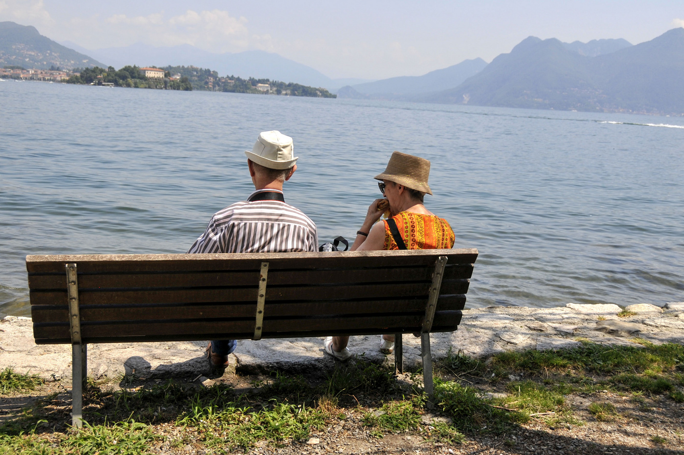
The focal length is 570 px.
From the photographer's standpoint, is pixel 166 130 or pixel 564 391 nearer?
pixel 564 391

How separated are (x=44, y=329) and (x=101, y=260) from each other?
21.0 inches

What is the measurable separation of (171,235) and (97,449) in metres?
8.01

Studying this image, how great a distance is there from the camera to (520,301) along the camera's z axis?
7894 mm

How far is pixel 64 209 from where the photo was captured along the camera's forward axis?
1185 cm

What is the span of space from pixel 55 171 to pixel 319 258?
1581 cm

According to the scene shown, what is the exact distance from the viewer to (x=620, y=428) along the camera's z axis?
10.8ft

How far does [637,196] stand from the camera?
19137 mm

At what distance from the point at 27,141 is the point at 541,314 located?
2231 centimetres

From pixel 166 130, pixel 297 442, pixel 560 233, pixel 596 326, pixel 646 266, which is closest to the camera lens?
pixel 297 442

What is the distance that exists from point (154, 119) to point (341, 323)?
41546mm

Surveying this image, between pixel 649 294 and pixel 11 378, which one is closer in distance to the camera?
pixel 11 378

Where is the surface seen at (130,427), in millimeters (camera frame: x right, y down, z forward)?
(-1094, 1036, 2987)

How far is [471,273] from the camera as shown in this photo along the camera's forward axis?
335cm

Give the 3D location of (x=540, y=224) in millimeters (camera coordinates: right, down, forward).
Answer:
(4757, -75, 13521)

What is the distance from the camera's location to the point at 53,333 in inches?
115

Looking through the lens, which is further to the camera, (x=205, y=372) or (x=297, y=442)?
(x=205, y=372)

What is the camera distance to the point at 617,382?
3996 mm

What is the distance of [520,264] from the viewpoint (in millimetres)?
9703

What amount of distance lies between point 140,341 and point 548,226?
468 inches

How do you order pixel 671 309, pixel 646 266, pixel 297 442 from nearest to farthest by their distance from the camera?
1. pixel 297 442
2. pixel 671 309
3. pixel 646 266

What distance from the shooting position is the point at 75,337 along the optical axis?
2948 millimetres

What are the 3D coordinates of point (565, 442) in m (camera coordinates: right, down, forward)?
(1.23, 1.18, 3.12)
